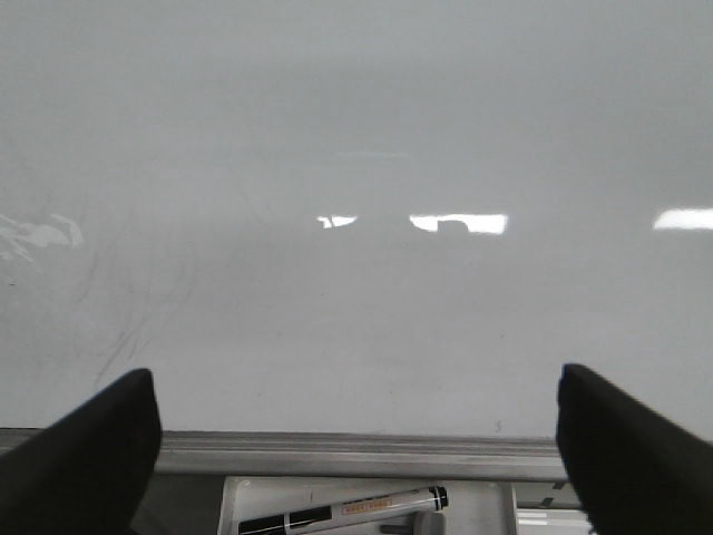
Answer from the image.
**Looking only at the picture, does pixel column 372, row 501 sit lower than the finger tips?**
yes

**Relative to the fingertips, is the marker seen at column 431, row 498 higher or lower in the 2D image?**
lower

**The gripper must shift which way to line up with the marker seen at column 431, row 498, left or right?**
right

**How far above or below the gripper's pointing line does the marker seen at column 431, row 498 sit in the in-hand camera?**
21.8 centimetres down

